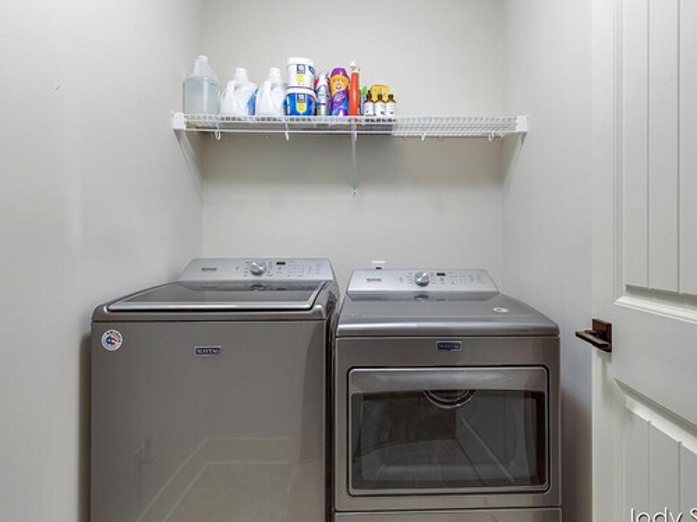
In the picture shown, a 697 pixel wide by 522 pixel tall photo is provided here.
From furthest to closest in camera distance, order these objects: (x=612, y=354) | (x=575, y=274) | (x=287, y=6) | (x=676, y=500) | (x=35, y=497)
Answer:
(x=287, y=6)
(x=575, y=274)
(x=35, y=497)
(x=612, y=354)
(x=676, y=500)

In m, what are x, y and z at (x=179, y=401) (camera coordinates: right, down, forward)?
(-0.53, 0.44, 1.36)

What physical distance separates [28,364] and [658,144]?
1.57 m

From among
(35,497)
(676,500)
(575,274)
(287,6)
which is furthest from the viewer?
(287,6)

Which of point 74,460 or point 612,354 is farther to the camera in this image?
point 74,460

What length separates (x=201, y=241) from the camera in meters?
2.26

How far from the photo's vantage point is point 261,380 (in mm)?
1349

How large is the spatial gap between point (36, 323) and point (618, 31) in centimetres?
162

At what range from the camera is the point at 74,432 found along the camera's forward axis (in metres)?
1.34

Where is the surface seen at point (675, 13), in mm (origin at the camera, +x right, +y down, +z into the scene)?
(621, -472, 755)

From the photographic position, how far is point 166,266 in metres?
1.87

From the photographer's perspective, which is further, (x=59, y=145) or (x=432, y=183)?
(x=432, y=183)

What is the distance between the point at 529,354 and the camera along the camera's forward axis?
131cm

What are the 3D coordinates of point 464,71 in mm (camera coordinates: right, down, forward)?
(627, -1019, 2203)

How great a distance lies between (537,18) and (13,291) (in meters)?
2.06

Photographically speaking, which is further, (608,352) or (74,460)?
(74,460)

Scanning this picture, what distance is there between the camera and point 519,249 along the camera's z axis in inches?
78.1

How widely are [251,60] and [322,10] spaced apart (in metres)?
0.46

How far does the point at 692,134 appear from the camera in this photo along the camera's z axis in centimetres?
73

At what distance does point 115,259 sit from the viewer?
1487 mm

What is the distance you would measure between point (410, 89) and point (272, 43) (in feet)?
2.52

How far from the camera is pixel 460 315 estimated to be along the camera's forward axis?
1398mm

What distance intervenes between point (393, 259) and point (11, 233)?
1.59 metres
